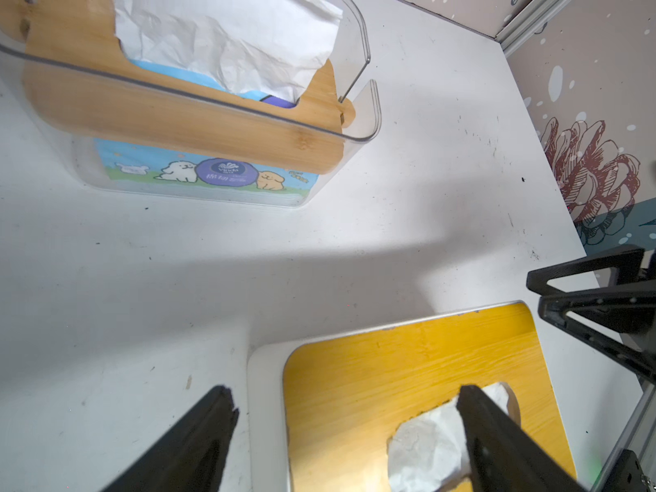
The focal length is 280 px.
Query: Guess how far the surface at x=60, y=150 is from the lens. Report lengths in centimeters.
Result: Approximately 16.8 centimetres
Query: Estimate the distance from the camera to the surface at x=449, y=220. Report lengths in centimeters.
Result: Approximately 34.6 centimetres
Query: Is it the surface at x=238, y=25 or the surface at x=571, y=24 that's closer to the camera?
Result: The surface at x=238, y=25
